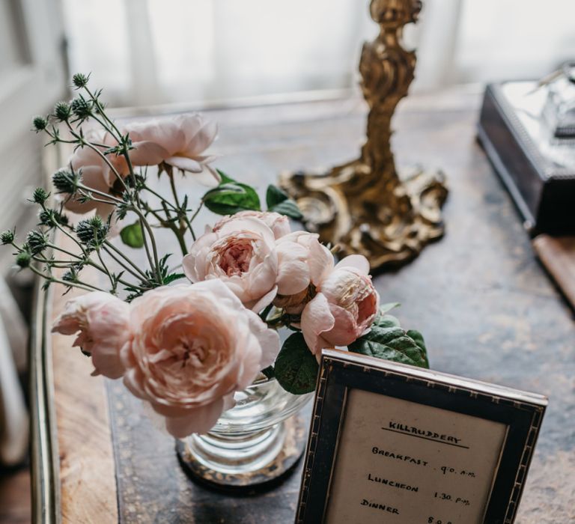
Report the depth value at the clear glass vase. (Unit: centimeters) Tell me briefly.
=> Around 75.6 centimeters.
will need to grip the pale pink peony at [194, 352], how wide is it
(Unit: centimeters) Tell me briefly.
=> Around 7.3 centimeters, I'd say.
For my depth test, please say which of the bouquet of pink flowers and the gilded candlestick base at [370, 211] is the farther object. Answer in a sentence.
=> The more distant is the gilded candlestick base.
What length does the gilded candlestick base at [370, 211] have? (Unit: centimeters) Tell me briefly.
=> 15.0 centimeters, roughly.
